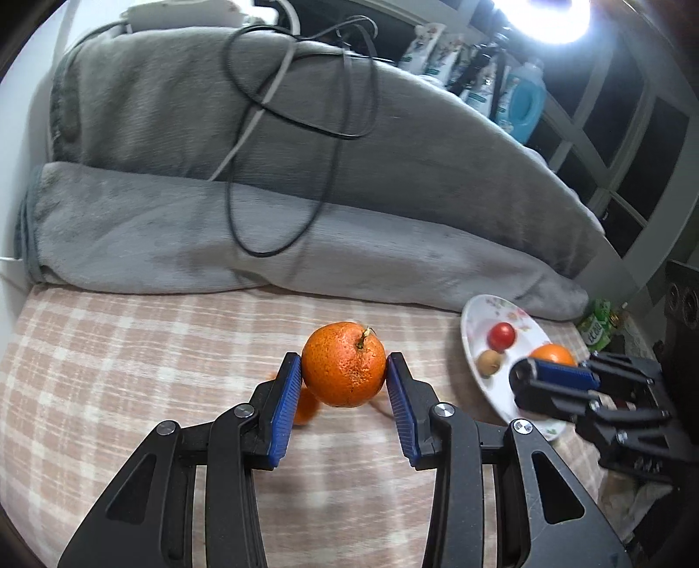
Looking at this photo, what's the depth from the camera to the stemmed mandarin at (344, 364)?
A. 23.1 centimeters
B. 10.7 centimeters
B
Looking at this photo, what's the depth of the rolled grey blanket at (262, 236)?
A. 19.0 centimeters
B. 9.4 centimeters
A
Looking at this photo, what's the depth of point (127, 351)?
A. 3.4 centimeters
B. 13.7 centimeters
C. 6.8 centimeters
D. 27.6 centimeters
B
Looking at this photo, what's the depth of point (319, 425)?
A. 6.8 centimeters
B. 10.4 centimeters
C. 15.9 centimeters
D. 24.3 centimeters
C
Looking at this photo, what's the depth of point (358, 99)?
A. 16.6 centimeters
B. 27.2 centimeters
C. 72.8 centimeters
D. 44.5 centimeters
A
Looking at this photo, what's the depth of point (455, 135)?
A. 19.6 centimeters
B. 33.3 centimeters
A
